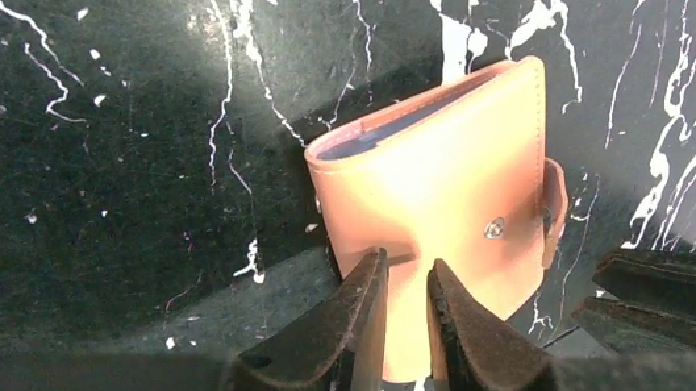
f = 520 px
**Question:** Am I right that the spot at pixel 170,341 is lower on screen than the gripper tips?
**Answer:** yes

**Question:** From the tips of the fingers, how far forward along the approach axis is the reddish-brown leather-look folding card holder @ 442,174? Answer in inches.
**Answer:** 0.5 in

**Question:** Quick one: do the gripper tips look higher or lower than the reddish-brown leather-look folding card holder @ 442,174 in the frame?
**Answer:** lower

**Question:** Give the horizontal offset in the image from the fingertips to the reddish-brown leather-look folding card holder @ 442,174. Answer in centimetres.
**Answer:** 1.0 cm right

